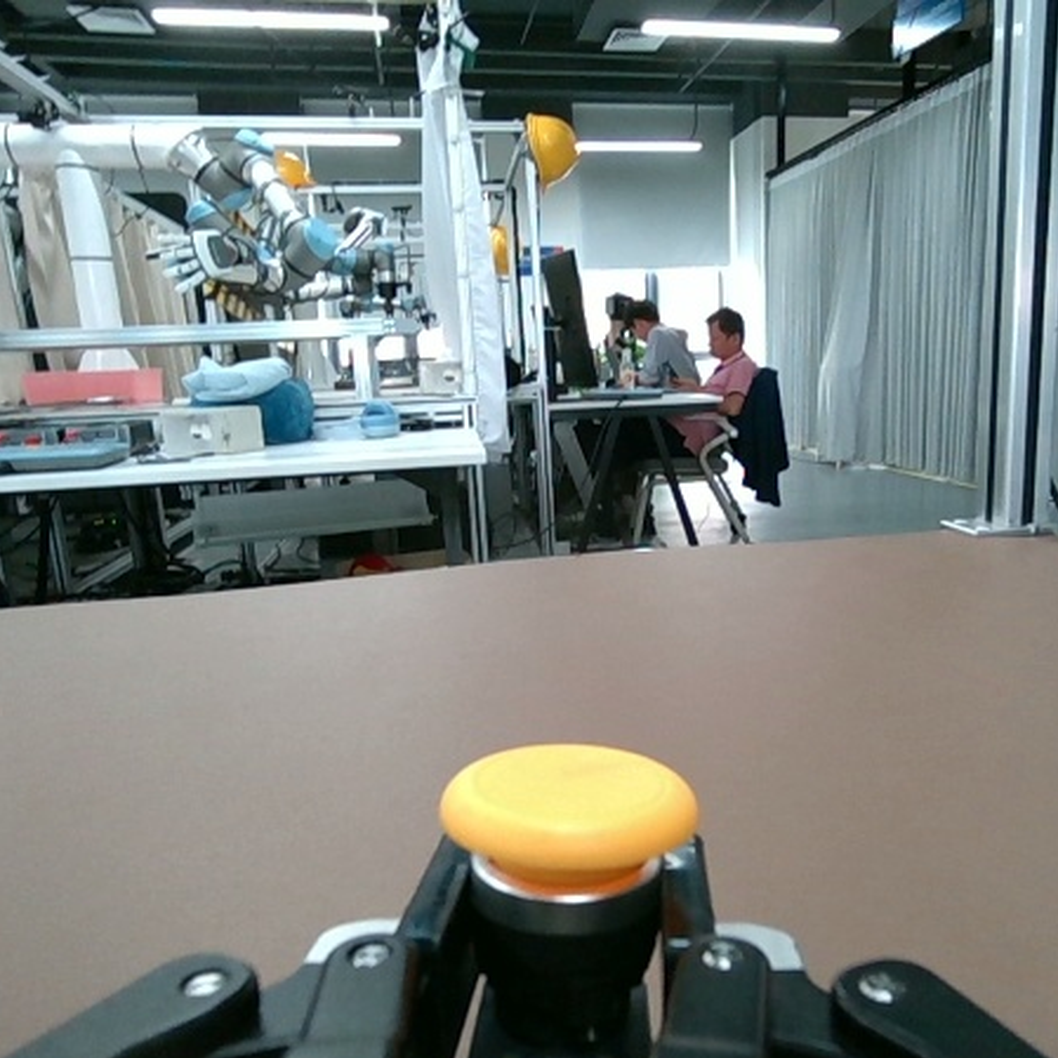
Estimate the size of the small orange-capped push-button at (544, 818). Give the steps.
Physical size: about 3.5 cm
Edges: (441, 818), (696, 818)
Size in pixels = 696 - 441 = 255 px
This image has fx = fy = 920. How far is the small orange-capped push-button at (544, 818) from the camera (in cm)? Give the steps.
Distance from the camera = focal length * physical size / size in pixels = 920 * 3.5 / 255 = 12.6 cm
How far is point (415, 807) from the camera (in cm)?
30.4
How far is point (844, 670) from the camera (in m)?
0.416
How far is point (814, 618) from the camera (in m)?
0.494
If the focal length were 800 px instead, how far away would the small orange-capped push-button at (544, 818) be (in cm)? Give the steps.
Distance from the camera = focal length * physical size / size in pixels = 800 * 3.5 / 255 = 11.0 cm
